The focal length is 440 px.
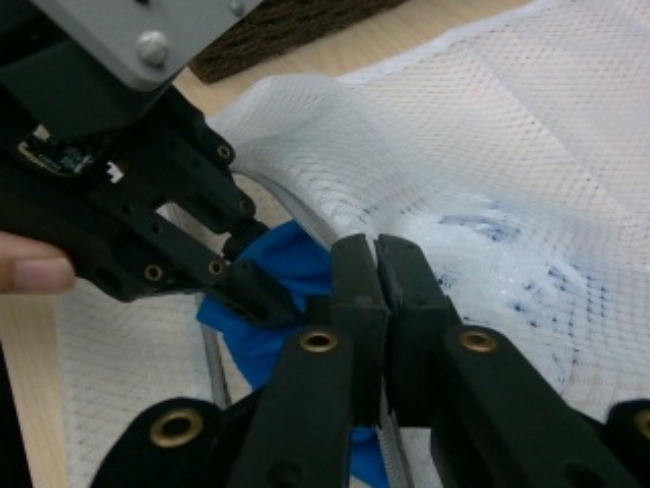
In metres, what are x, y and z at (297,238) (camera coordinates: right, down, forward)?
(-0.011, -0.002, 0.175)

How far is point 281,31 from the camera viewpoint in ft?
0.989

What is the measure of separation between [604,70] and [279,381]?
1.110 ft

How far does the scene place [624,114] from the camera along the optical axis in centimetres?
28.0

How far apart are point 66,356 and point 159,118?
0.459ft

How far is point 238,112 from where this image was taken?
259 mm

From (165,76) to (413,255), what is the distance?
0.213ft

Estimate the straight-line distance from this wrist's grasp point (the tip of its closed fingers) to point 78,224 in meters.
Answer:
0.080

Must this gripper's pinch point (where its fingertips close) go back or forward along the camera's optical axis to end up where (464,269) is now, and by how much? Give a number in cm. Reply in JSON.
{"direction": "forward", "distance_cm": 10.7}

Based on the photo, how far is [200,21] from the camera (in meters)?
0.098

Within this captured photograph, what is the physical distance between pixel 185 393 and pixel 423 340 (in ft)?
0.541

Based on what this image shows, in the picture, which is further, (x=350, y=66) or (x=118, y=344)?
(x=350, y=66)

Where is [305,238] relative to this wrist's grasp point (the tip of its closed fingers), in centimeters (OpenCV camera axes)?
(-1.8, -0.8, 6.3)

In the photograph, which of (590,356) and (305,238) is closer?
(305,238)

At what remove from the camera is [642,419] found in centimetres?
5.6

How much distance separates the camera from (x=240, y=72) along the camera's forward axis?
312 mm

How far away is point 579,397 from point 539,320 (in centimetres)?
3.8

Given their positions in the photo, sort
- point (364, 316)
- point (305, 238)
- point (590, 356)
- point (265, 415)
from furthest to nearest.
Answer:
point (590, 356), point (305, 238), point (364, 316), point (265, 415)

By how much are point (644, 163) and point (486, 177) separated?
0.098 m

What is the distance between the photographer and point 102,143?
12.8cm

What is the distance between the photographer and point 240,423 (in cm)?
6.3

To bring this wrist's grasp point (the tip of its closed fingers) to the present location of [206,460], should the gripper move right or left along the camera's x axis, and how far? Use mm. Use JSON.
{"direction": "left", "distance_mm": 25}

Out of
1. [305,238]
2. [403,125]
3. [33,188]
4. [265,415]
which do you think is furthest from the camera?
[403,125]

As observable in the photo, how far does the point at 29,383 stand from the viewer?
0.712 feet

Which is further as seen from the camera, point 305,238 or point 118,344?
point 118,344

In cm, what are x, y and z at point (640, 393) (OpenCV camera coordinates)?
(14.4, 6.8, 19.7)

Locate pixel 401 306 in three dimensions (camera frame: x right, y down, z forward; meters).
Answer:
(0.014, 0.011, 0.079)
